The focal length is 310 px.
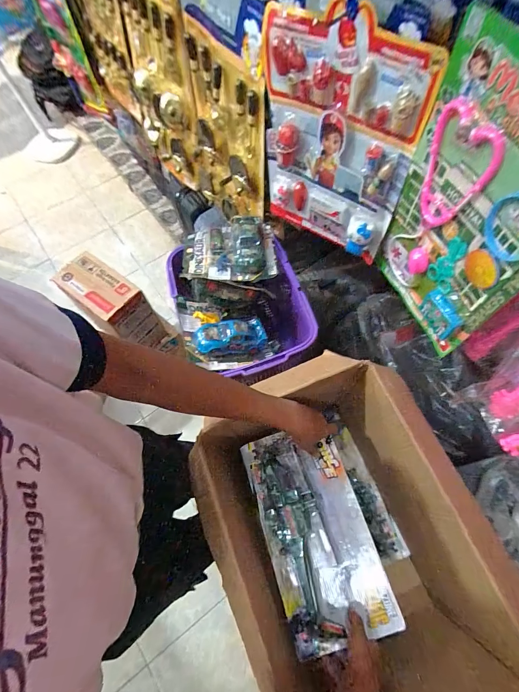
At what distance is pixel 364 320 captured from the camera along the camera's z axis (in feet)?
3.339

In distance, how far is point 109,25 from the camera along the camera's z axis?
1.011m

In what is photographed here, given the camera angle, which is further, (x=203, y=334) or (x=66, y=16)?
(x=66, y=16)

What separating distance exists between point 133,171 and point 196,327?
6.573 ft

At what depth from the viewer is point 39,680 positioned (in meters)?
0.182

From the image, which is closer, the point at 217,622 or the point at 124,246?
the point at 217,622

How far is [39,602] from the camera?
0.199 m

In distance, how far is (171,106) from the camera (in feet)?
2.933

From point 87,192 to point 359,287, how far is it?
2248 mm

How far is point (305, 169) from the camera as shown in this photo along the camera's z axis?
0.674 metres

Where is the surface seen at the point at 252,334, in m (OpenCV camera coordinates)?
(-0.012, -0.020, 0.698)

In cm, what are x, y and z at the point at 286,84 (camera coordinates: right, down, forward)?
(5.2, -45.3, 57.8)

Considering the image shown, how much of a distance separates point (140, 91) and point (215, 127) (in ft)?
1.207

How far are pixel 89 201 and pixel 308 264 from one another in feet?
6.493

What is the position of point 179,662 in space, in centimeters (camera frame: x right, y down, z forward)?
(-27.9, 112.2, 101.6)

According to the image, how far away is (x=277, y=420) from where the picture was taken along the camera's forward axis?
1.428 feet

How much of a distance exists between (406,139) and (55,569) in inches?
27.04

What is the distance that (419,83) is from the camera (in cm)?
44.3

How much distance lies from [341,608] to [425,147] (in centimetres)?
74.0

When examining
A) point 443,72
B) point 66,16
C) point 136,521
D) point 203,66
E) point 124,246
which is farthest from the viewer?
point 124,246

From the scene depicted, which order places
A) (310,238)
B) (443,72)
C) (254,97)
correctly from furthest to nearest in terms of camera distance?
(310,238), (254,97), (443,72)

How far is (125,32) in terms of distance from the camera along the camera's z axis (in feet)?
3.087

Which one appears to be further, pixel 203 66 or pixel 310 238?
pixel 310 238
